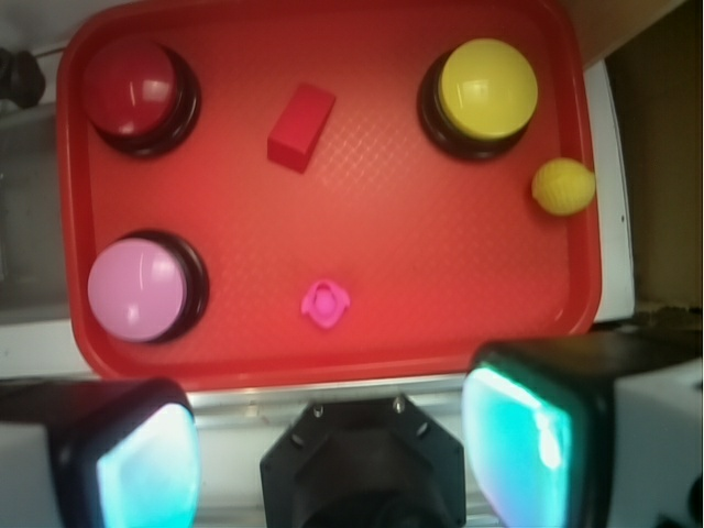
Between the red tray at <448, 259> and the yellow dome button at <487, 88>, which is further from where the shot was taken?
The red tray
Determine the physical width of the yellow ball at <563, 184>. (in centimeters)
Approximately 4.0 cm
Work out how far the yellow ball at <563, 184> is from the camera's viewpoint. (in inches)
Approximately 9.3 in
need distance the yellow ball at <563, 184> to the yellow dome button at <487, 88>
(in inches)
Approximately 3.2 in
